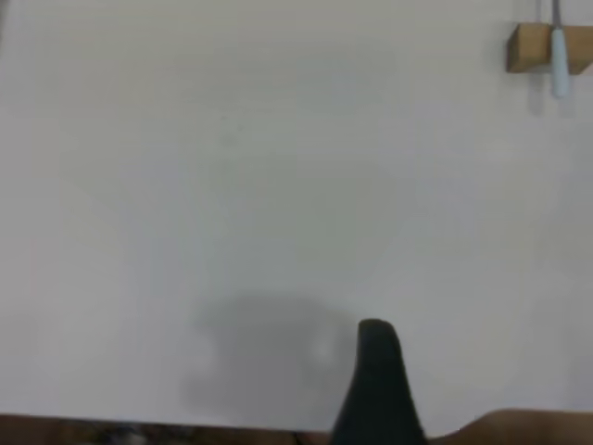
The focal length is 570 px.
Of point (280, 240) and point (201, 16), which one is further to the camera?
point (201, 16)

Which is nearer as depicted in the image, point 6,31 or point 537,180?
point 537,180

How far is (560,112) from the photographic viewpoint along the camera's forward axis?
1.537 feet

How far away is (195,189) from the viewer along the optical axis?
47.3 cm

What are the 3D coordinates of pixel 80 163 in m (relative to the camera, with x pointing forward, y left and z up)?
(0.483, 0.188, 0.055)

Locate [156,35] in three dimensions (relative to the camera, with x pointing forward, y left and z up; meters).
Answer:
(0.501, 0.128, 0.170)

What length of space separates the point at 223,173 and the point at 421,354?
0.216 metres

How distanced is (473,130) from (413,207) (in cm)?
8.2

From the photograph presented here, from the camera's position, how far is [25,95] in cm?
49.7

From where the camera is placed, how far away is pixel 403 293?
449mm

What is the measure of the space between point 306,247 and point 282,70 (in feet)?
0.511

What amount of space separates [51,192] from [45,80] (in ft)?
0.334

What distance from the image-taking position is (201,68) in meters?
0.493

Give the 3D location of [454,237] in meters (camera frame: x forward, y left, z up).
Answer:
(0.455, -0.121, -0.007)

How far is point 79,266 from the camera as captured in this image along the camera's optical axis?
46.6cm

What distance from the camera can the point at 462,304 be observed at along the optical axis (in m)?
0.445

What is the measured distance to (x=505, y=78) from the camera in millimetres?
477

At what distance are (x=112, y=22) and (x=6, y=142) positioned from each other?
138 millimetres

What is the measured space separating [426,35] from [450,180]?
12.9 centimetres

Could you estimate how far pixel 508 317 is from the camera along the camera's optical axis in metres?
0.441

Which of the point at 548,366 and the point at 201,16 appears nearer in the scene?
the point at 548,366
